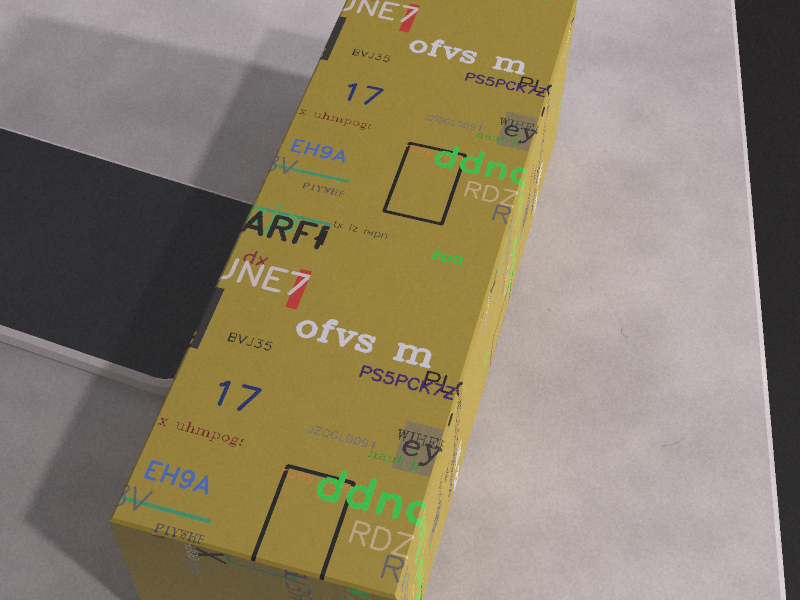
I need to know which of the surface at 423,440 and the surface at 42,227 is farther from the camera.
=> The surface at 42,227, it's more distant.
Report the point-to-point distance between the surface at 423,440 and the surface at 40,251.
=> Somewhere around 165mm.
From the camera's point of view, which is nearer: the surface at 95,303 or the surface at 363,269?
=> The closer one is the surface at 363,269.
